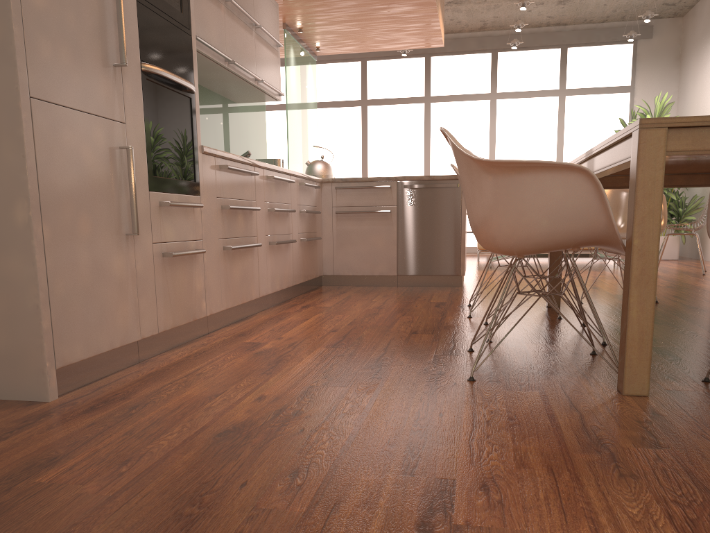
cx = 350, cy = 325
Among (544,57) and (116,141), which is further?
(544,57)

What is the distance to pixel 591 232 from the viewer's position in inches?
76.2

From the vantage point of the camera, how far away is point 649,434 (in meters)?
1.53

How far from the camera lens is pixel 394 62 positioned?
31.9 ft

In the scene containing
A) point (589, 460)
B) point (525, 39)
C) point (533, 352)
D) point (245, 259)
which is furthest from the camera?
point (525, 39)

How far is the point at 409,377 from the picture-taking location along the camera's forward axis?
2124 millimetres

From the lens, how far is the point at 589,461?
136 centimetres

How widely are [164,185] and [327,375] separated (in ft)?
3.60

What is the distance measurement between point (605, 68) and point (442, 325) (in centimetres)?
785

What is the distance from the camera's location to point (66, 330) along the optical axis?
1943 millimetres

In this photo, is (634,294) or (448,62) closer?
(634,294)

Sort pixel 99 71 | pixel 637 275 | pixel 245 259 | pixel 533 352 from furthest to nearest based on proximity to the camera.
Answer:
pixel 245 259, pixel 533 352, pixel 99 71, pixel 637 275

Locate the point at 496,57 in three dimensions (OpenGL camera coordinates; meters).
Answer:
(2.25, 4.11, -9.40)

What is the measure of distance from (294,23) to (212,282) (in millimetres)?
4557

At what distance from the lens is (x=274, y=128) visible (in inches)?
404

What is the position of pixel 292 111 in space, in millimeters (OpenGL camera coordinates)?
(-644, 2373, -6774)

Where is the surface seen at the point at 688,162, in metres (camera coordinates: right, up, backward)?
(1.54, 0.75, -2.80)

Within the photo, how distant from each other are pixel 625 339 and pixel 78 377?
1748 mm

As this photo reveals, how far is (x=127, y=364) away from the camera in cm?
232

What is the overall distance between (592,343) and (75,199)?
76.9 inches

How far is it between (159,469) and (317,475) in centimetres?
35

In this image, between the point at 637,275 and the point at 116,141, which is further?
the point at 116,141

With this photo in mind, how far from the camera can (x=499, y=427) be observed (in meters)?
1.59
